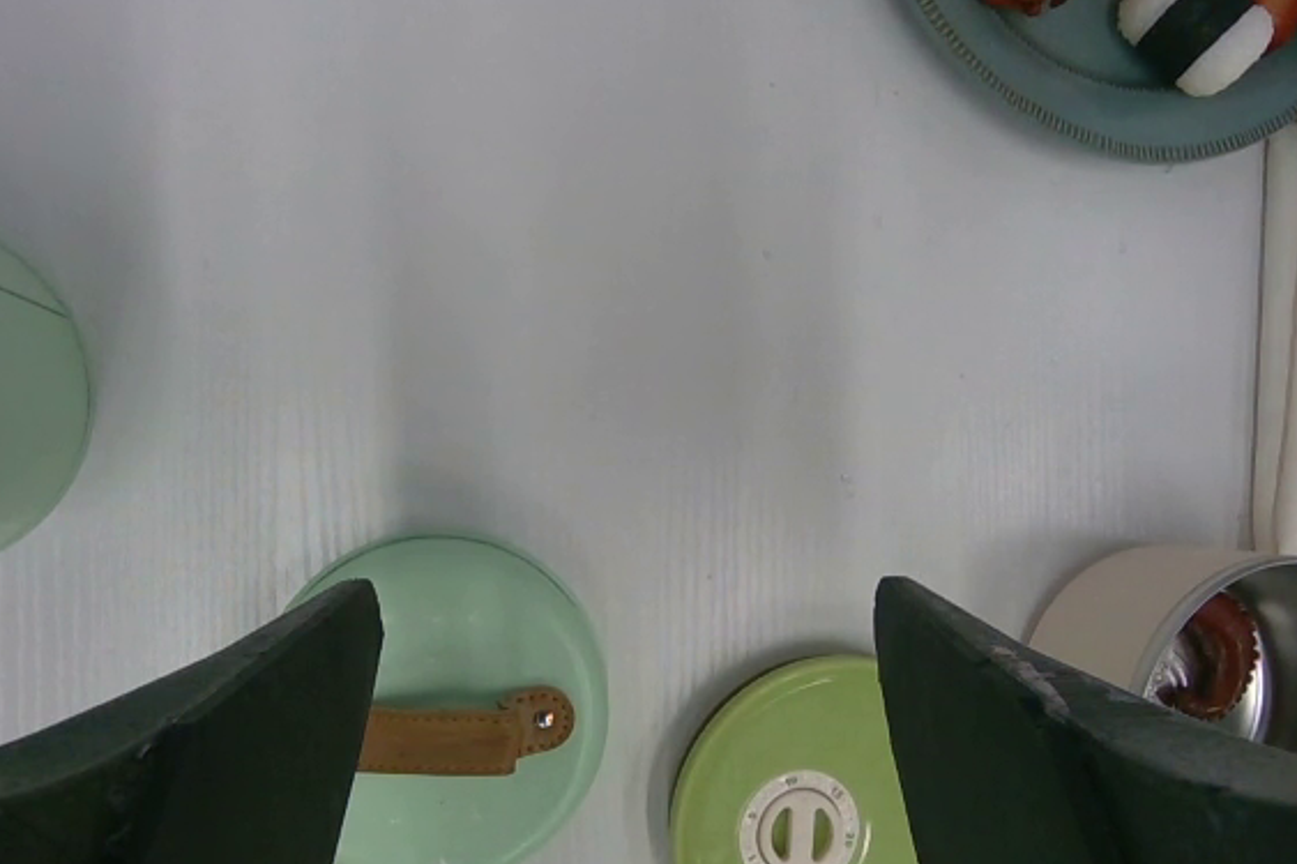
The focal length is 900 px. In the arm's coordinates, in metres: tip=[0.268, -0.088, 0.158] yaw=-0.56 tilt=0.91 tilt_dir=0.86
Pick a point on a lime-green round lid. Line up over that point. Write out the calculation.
Lime-green round lid: pixel (793, 846)
Where the gripper would land: (541, 550)
Gap right in the picture ≈ 0.083 m
Gap up in the picture ≈ -0.102 m
Picture right, in the arm's axes = (cos(yaw), sin(yaw)) = (cos(-0.56), sin(-0.56)) = (0.847, -0.531)
Picture up, in the arm's axes = (-sin(yaw), cos(yaw)) = (0.531, 0.847)
Move = gap right × picture right + gap up × picture up = 0.083 × (0.847, -0.531) + (-0.102) × (0.531, 0.847) = (0.016, -0.130) m
New position = tip + move = (0.268, -0.088) + (0.016, -0.130) = (0.284, -0.218) m
Distance to move = √(0.016² + (-0.130)²) = 0.131 m
Lined up to begin with (within 0.02 m)? 0.131 ≥ 0.02, so no
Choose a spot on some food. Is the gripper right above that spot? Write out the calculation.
Food: pixel (1187, 17)
Where the gripper would land: (541, 550)
Gap right in the picture ≈ 0.212 m
Gap up in the picture ≈ 0.173 m
Picture right, in the arm's axes = (cos(yaw), sin(yaw)) = (cos(-0.56), sin(-0.56)) = (0.847, -0.531)
Picture up, in the arm's axes = (-sin(yaw), cos(yaw)) = (0.531, 0.847)
Move = gap right × picture right + gap up × picture up = 0.212 × (0.847, -0.531) + 0.173 × (0.531, 0.847) = (0.271, 0.034) m
New position = tip + move = (0.268, -0.088) + (0.271, 0.034) = (0.539, -0.054) m
Distance to move = √(0.271² + 0.034²) = 0.273 m
Lined up (within 0.02 m)? 0.273 ≥ 0.02, so no
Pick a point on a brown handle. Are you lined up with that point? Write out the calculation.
Brown handle: pixel (408, 743)
Where the gripper would land: (541, 550)
Gap right in the picture ≈ -0.041 m
Gap up in the picture ≈ -0.052 m
Picture right, in the arm's axes = (cos(yaw), sin(yaw)) = (cos(-0.56), sin(-0.56)) = (0.847, -0.531)
Picture up, in the arm's axes = (-sin(yaw), cos(yaw)) = (0.531, 0.847)
Move = gap right × picture right + gap up × picture up = -0.041 × (0.847, -0.531) + (-0.052) × (0.531, 0.847) = (-0.062, -0.022) m
New position = tip + move = (0.268, -0.088) + (-0.062, -0.022) = (0.206, -0.110) m
Distance to move = √((-0.062)² + (-0.022)²) = 0.066 m
Lined up (within 0.02 m)? 0.066 ≥ 0.02, so no
